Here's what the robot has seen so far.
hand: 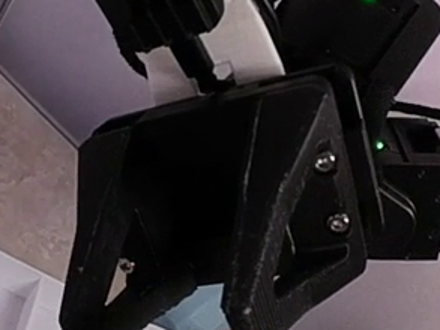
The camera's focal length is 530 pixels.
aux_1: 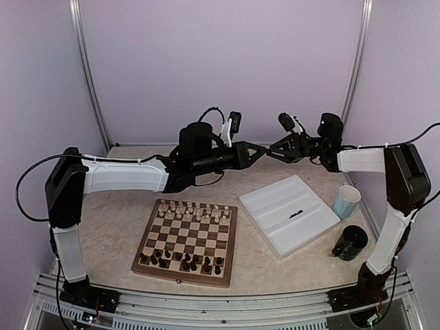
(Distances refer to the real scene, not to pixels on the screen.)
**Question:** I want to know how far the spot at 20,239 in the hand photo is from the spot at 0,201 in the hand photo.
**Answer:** ~1.7 inches

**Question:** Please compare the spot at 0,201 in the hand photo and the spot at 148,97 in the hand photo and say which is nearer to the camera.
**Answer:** The spot at 0,201 in the hand photo is nearer.

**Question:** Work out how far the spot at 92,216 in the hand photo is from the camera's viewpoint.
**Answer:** About 5.5 inches.

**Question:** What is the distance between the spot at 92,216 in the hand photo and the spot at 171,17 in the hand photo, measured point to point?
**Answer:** 2.5 inches

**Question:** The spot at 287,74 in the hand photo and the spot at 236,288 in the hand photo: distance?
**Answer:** It's about 3.6 inches.

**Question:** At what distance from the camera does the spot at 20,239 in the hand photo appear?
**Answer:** Roughly 17.9 inches.

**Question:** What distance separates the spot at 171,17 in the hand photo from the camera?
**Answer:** Roughly 6.1 inches.

